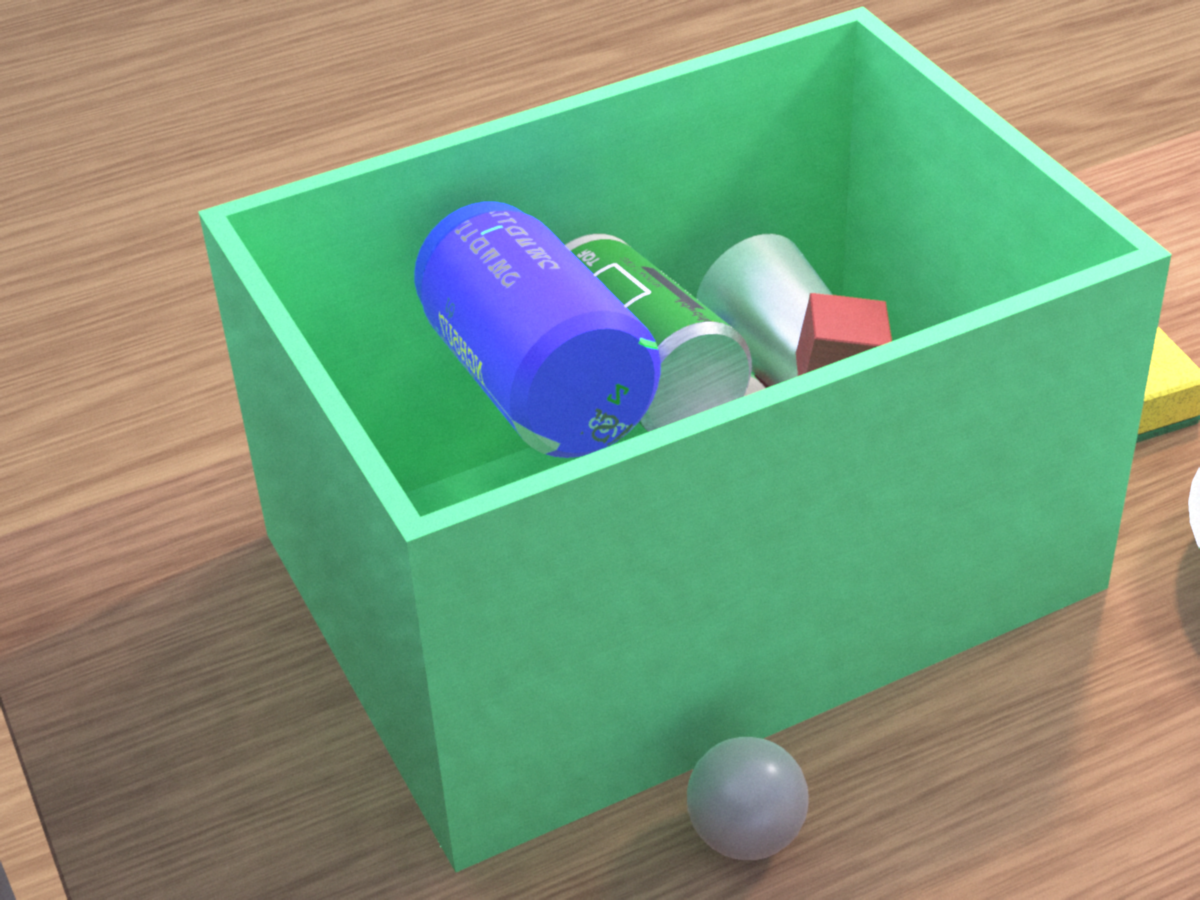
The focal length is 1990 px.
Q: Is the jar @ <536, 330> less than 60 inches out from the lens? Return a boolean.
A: True
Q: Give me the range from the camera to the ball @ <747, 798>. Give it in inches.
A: 35.4
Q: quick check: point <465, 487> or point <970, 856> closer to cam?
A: point <970, 856>
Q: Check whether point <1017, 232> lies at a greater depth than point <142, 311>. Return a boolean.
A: False
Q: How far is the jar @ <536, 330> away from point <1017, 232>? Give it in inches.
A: 10.4
